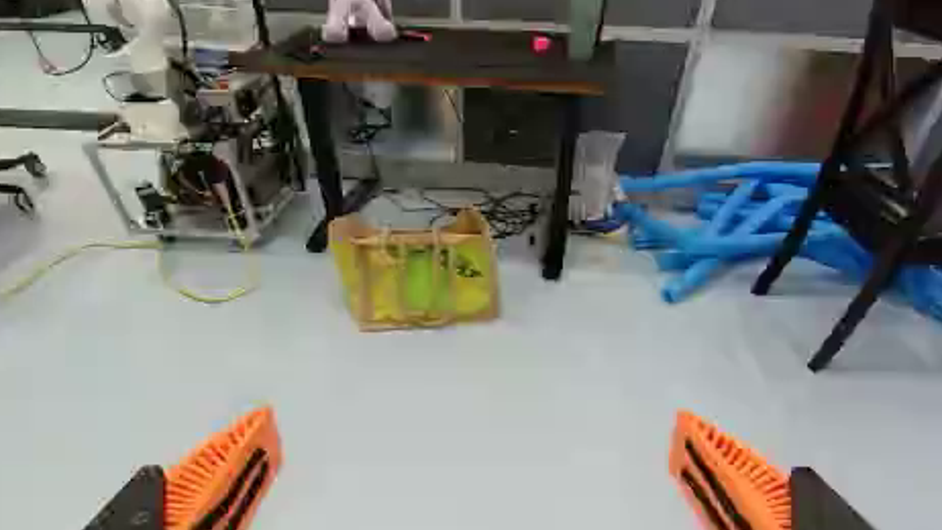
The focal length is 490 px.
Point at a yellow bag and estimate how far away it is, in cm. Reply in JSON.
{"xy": [408, 280], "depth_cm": 148.1}
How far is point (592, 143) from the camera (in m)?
1.727
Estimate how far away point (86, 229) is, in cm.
198.3
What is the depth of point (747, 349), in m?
1.452
